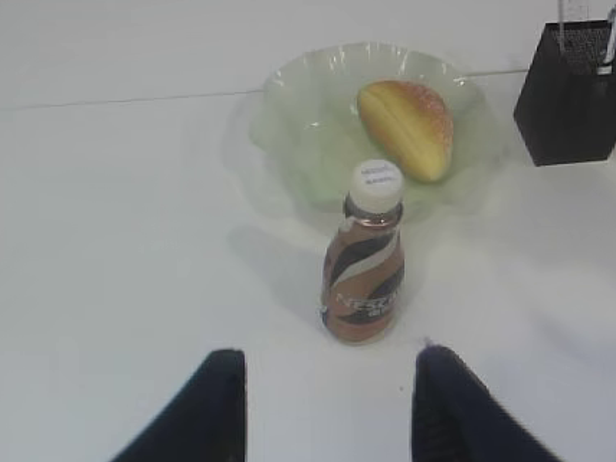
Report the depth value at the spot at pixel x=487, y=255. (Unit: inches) 23.1 in from the camera.
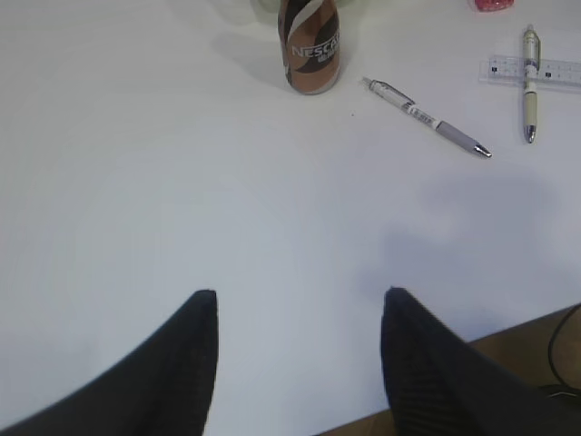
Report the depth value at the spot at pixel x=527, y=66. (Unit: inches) 17.4 in from the camera.
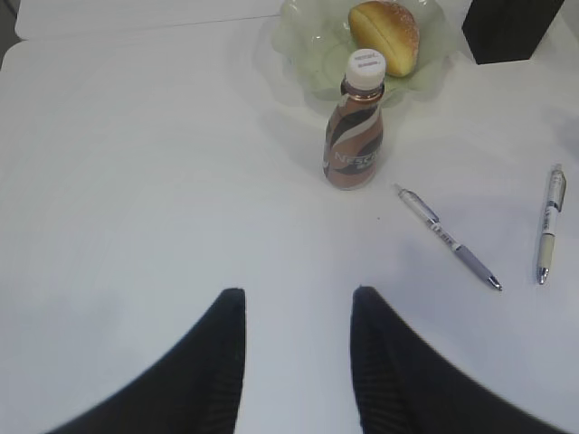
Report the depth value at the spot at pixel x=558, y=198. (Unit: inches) 18.5 in from the camera.
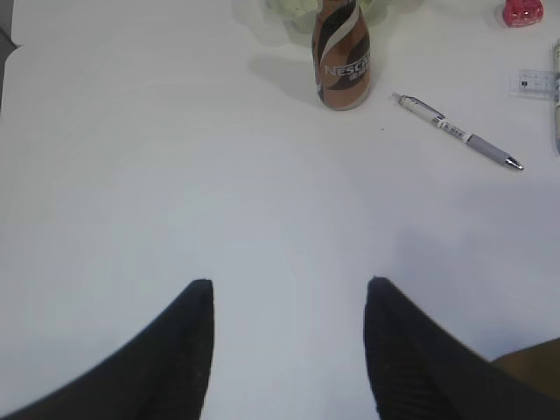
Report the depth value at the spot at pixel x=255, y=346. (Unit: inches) 14.5 in from the camera.
